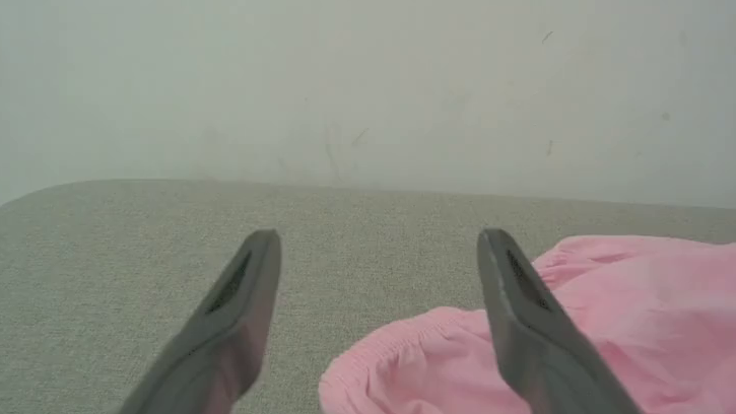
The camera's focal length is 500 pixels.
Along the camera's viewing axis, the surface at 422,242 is 38 cm out.
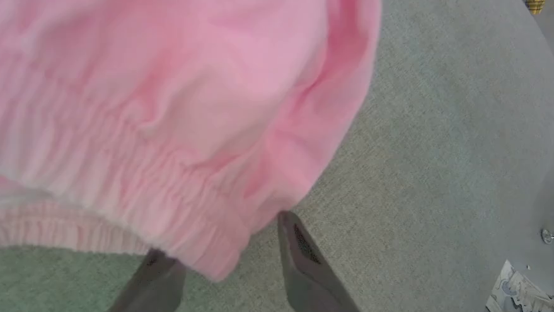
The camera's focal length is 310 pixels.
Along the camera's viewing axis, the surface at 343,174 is 14 cm out.
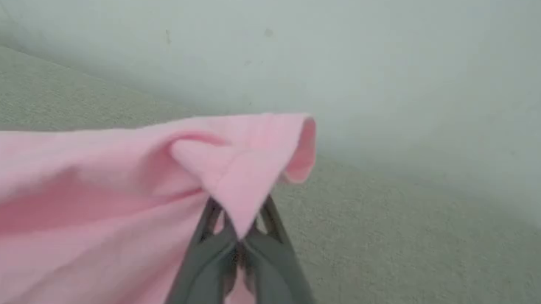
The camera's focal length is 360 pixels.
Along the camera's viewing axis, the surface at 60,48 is 52 cm out.
